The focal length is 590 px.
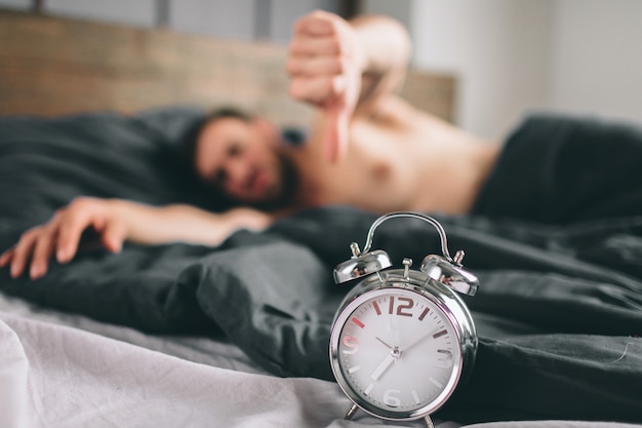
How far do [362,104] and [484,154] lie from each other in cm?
40

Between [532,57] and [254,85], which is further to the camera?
[532,57]

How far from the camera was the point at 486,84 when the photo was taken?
9.40ft

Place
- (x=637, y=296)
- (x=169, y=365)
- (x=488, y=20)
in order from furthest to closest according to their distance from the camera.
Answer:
(x=488, y=20), (x=637, y=296), (x=169, y=365)

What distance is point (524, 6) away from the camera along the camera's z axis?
292 cm

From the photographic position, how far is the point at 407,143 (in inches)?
72.1

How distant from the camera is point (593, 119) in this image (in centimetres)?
150

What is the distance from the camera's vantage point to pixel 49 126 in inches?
58.8

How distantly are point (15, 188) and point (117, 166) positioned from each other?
0.27 meters

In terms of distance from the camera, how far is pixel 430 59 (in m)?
2.66

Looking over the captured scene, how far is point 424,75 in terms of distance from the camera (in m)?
2.47

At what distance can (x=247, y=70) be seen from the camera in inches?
82.1

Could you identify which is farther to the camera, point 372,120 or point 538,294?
point 372,120

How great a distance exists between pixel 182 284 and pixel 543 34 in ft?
9.10

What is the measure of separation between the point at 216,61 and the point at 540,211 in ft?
3.87

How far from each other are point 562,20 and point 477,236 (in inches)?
94.1

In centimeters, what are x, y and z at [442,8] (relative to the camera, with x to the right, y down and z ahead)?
(55, -93, 267)

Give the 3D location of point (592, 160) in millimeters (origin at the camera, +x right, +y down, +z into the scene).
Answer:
(637, -125, 1389)

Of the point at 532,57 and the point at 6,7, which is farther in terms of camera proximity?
the point at 532,57

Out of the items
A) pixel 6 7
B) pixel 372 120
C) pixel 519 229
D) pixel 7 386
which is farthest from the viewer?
pixel 372 120

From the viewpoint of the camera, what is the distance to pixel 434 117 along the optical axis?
8.29 ft

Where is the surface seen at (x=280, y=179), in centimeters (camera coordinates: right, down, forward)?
(-12, -10, 177)

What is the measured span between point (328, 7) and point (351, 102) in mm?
1792
